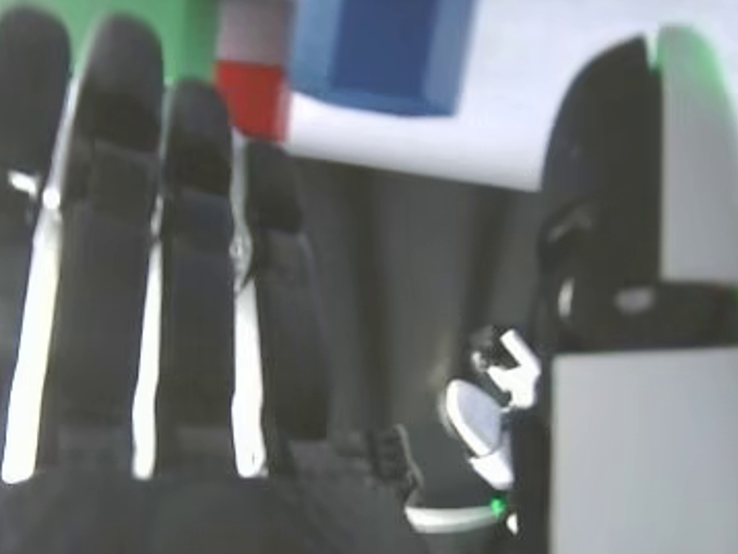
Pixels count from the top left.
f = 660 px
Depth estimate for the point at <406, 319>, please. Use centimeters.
The depth is 84.7 centimeters.
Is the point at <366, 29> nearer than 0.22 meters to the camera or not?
yes
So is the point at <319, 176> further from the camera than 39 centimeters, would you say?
yes
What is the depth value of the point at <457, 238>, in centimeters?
Depth: 87.9 centimeters.
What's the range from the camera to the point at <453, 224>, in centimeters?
Depth: 88.2 centimeters.
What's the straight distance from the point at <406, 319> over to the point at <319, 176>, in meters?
Around 0.212 meters, point to point.
